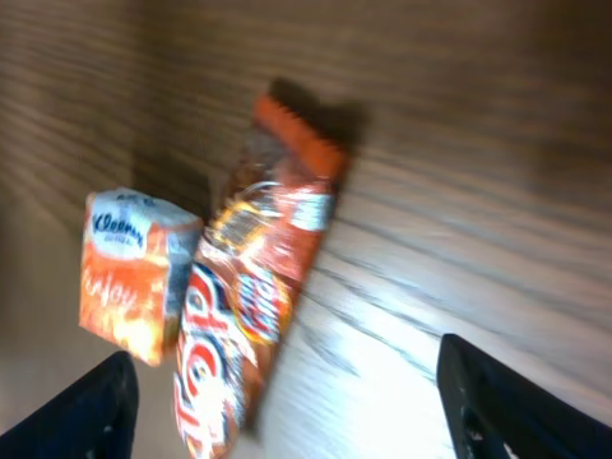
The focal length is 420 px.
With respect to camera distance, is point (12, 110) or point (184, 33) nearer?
point (184, 33)

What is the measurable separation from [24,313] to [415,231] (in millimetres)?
297

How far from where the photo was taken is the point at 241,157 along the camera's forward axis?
0.165 meters

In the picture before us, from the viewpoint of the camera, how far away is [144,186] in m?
0.215

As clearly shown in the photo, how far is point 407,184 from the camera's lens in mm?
154

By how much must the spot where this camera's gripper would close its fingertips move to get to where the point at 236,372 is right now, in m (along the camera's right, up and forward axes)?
(-0.023, -0.028, 0.084)

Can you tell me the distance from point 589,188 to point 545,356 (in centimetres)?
5.7

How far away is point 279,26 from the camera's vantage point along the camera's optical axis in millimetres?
165

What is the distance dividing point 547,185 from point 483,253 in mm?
29

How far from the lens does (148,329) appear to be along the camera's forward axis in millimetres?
191

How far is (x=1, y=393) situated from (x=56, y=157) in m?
0.239

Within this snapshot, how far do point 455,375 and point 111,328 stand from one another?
169 mm

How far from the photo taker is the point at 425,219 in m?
0.153

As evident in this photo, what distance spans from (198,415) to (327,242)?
0.098 metres

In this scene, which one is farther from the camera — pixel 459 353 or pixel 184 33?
pixel 184 33

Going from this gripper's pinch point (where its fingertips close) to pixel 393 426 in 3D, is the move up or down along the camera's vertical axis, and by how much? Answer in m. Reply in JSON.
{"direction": "down", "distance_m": 0.047}

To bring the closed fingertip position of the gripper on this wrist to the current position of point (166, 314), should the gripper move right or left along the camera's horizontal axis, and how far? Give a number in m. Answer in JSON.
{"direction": "left", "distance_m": 0.059}

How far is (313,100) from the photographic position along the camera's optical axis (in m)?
0.164

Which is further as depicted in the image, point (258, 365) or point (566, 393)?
point (258, 365)

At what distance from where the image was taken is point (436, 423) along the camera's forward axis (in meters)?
0.164

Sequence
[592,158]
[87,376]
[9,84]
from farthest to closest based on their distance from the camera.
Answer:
[9,84], [592,158], [87,376]

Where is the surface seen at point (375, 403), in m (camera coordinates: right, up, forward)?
(0.029, -0.073, 0.175)

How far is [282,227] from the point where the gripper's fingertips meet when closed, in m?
0.071

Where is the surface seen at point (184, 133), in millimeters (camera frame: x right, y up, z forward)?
(-59, 47, 196)

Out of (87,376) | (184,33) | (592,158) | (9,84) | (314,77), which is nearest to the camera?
(87,376)

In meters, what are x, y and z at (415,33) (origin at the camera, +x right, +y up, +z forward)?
(0.037, 0.067, 0.144)

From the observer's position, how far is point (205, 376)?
182 mm
